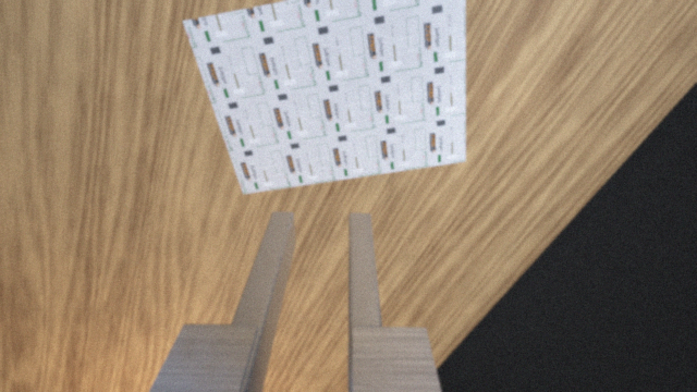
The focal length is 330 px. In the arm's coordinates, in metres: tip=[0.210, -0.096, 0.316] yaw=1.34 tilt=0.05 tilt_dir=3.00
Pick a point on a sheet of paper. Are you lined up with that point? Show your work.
Sheet of paper: pixel (334, 87)
Going straight down, the gripper lands at: (340, 98)
Offset right in the picture ~ -0.007 m
Offset up in the picture ~ 0.013 m
Picture right, in the arm's axes = (cos(yaw), sin(yaw)) = (cos(1.34), sin(1.34)) = (0.229, 0.973)
Picture up, in the arm's axes = (-sin(yaw), cos(yaw)) = (-0.973, 0.229)
Move = offset right * picture right + offset up * picture up = -0.007 * (0.229, 0.973) + 0.013 * (-0.973, 0.229) = (-0.014, -0.004) m
Target = tip + move = (0.210, -0.096) + (-0.014, -0.004) = (0.196, -0.100) m
Length of the move = sqrt((-0.014)**2 + (-0.004)**2) = 0.015 m
Lined up (within 0.02 m)? 0.015 < 0.02, so yes
